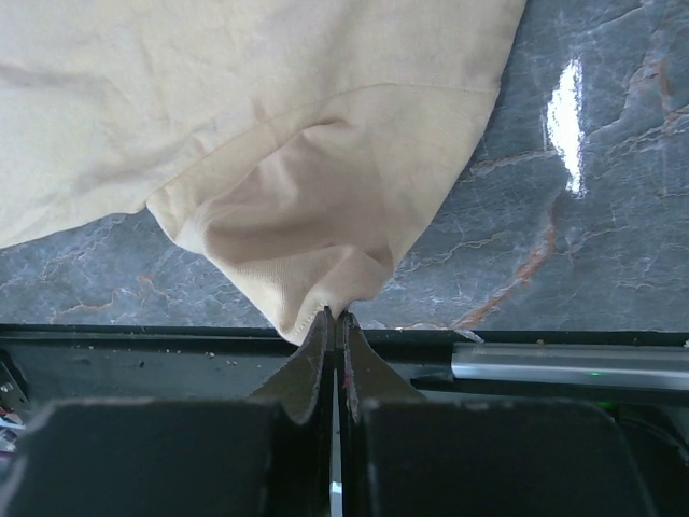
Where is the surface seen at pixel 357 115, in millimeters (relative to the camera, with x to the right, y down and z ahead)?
(7, -63, 186)

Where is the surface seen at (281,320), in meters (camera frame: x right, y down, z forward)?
(-0.023, 0.023, 0.161)

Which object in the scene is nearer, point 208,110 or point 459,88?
point 459,88

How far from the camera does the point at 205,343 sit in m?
0.30

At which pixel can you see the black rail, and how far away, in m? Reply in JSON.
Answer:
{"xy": [162, 361], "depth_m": 0.332}

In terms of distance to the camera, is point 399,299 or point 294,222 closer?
point 294,222

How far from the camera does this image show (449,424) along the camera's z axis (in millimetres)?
32

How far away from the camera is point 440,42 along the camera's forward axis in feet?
0.54

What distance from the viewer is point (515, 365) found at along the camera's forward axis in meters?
0.22

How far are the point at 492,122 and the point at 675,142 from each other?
0.07m

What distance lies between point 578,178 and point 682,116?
3.8 centimetres

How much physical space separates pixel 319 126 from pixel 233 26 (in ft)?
0.20

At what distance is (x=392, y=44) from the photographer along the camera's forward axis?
0.17 m

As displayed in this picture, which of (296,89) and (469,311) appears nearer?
(296,89)

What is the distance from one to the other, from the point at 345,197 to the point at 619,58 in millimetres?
116

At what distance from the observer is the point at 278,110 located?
0.654 feet

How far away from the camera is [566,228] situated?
18.2 cm

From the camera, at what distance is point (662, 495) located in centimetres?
17.1
